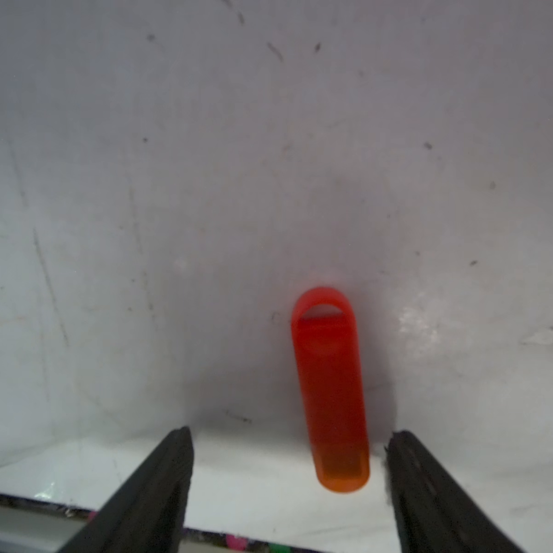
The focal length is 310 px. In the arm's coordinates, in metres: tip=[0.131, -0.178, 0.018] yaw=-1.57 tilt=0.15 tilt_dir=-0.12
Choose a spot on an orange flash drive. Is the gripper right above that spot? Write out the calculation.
Orange flash drive: pixel (331, 392)
Going straight down, the gripper lands at: (295, 431)
Error right in the image: about 0.010 m
Error up in the image: about 0.021 m
Image right, in the arm's axes = (cos(yaw), sin(yaw)) = (cos(-1.57), sin(-1.57)) = (0.001, -1.000)
Image up, in the arm's axes = (-sin(yaw), cos(yaw)) = (1.000, 0.001)
Move = error right * image right + error up * image up = 0.010 * (0.001, -1.000) + 0.021 * (1.000, 0.001) = (0.021, -0.010) m
Target = tip + move = (0.131, -0.178) + (0.021, -0.010) = (0.152, -0.188) m
Distance to move = sqrt(0.021^2 + (-0.010)^2) = 0.023 m
Lined up (within 0.02 m)? 0.023 >= 0.02, so no
